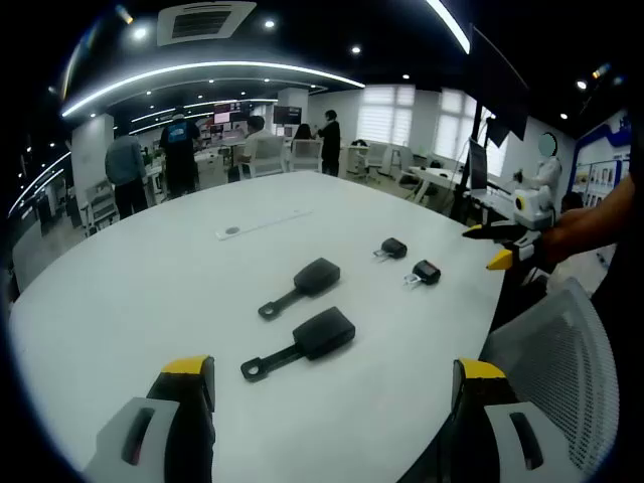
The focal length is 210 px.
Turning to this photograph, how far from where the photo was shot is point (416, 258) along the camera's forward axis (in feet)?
1.545

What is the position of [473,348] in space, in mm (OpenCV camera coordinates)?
(224, 141, 265)

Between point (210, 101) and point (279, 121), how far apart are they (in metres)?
2.414

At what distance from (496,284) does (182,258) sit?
73.9cm

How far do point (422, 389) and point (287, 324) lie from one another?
8.14 inches

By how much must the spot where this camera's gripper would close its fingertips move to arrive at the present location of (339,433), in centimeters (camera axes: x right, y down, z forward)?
(0.5, 12.6, 5.8)

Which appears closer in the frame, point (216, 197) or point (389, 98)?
point (216, 197)

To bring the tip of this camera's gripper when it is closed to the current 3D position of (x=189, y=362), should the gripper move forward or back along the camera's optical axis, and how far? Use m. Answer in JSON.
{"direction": "back", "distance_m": 0.035}

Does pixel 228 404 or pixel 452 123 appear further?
pixel 452 123

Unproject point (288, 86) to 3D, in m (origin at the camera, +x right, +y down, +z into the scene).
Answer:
(-1.302, -5.183, 4.748)

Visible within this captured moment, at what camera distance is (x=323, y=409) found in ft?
0.647

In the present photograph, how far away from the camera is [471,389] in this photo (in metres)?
0.063

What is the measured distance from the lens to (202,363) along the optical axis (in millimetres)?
82

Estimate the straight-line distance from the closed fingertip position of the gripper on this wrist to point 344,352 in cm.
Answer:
16.2

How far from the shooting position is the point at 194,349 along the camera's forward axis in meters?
0.234

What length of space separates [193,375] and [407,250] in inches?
18.72

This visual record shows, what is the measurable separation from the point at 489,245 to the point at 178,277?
876 millimetres

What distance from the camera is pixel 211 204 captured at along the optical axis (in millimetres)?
670

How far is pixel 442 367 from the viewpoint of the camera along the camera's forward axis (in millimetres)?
243

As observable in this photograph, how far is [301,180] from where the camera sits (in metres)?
0.975

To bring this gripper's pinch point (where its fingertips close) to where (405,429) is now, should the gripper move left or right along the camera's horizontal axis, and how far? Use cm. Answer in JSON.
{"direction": "right", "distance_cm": 7.9}

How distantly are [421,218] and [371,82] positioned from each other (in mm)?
5918

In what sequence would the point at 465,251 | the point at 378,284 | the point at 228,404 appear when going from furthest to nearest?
the point at 465,251
the point at 378,284
the point at 228,404

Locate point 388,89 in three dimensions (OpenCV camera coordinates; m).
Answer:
(1.470, -4.402, 4.090)

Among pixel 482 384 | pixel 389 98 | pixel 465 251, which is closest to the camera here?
pixel 482 384

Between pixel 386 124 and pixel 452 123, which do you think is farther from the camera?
pixel 386 124

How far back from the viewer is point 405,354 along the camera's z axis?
0.263 m
